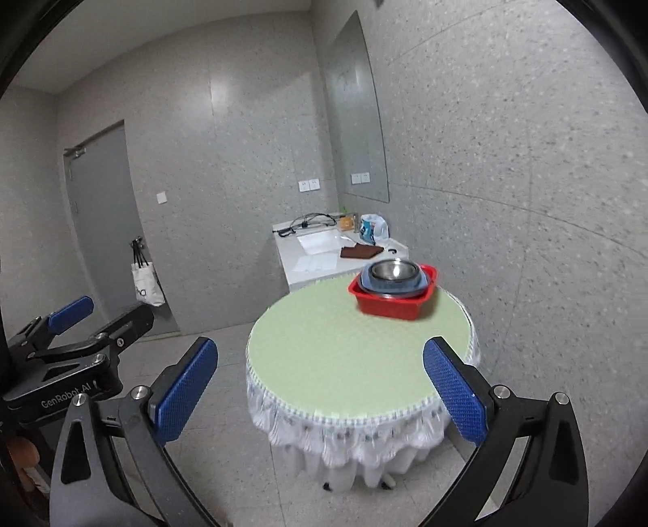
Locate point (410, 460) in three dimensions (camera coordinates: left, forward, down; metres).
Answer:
(-0.249, 0.500, 0.514)

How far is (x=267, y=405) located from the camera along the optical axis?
1.642 ft

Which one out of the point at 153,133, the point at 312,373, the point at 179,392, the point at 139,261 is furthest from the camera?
the point at 139,261

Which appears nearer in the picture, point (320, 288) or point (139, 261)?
point (320, 288)

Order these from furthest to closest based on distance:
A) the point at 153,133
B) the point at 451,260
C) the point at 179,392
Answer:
the point at 153,133
the point at 451,260
the point at 179,392

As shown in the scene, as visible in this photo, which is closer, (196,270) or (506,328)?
(506,328)

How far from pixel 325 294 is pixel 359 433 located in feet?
1.631

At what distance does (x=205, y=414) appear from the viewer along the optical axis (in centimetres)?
135.5

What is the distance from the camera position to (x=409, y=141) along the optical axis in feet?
3.040

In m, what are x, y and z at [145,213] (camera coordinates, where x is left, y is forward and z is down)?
(1.507, 1.754, -0.503)

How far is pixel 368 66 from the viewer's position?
0.974 m

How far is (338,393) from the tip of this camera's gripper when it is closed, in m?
0.399

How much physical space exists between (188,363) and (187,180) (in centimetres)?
210.0

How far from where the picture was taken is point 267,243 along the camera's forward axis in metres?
2.132

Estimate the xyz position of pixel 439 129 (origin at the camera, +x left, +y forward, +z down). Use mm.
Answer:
(-436, 724, -509)

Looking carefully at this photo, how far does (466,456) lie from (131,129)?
324.7 cm

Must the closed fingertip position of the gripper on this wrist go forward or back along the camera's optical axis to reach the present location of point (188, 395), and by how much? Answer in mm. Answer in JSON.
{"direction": "back", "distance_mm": 42}

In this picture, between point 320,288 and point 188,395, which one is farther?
point 320,288

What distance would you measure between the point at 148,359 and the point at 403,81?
2.891 m

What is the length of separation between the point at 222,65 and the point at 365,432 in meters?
2.434

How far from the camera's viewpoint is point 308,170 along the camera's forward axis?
1.980 metres

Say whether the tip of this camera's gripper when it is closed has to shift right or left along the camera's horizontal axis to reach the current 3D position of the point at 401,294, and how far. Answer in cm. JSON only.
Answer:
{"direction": "right", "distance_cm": 21.2}

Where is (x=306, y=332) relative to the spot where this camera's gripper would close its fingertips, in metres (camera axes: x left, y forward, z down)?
(0.033, 0.535, 0.129)

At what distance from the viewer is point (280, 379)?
523mm

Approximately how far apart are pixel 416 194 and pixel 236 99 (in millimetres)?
1626

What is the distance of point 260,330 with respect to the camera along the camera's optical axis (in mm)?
697

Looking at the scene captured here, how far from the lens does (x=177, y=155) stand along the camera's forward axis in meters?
1.654
